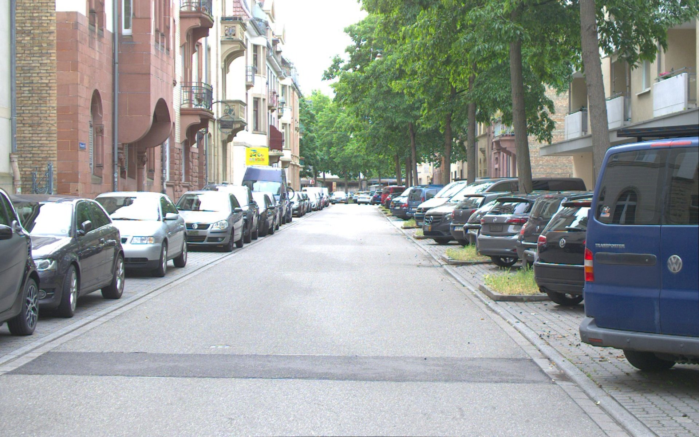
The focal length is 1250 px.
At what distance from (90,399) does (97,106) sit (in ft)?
71.2

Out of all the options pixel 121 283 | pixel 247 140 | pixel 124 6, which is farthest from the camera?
pixel 247 140

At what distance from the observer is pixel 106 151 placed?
3183 cm

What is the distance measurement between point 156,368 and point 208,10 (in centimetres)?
3604

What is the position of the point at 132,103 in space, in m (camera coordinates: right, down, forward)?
(-5.70, -2.91, 33.16)

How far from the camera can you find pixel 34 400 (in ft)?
29.4

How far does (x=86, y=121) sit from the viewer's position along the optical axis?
29.1 m

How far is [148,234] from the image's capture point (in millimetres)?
20784

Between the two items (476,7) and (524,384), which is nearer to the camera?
(524,384)

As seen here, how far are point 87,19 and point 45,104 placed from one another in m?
2.19

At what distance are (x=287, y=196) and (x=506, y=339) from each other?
4140 cm

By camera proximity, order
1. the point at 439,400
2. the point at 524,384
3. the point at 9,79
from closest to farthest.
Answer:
the point at 439,400 → the point at 524,384 → the point at 9,79

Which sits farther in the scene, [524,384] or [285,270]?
[285,270]

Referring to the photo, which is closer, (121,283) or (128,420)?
(128,420)

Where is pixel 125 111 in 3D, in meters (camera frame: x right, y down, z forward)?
(-5.88, -2.69, 33.01)

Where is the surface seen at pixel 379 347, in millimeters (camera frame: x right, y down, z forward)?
(321, 1295, 12171)

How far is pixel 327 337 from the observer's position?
12992 millimetres

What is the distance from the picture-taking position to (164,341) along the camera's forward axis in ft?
40.4

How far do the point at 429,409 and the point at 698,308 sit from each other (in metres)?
2.08

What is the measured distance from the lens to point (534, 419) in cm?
861

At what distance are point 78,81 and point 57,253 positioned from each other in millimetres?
15553

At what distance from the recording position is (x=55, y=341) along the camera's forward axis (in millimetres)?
12305

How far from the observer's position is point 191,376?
33.3 feet
